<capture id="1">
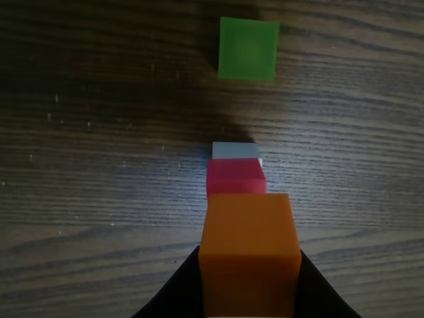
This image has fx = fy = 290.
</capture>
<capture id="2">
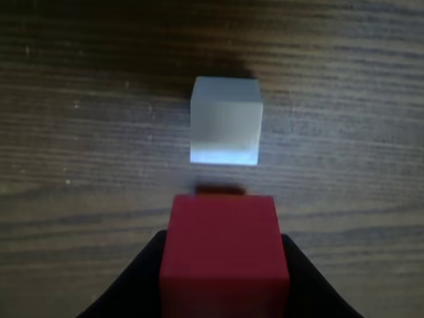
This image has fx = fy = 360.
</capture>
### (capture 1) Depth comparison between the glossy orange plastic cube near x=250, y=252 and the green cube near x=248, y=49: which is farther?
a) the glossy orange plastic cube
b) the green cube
b

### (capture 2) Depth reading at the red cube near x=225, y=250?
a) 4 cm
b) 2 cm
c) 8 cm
c

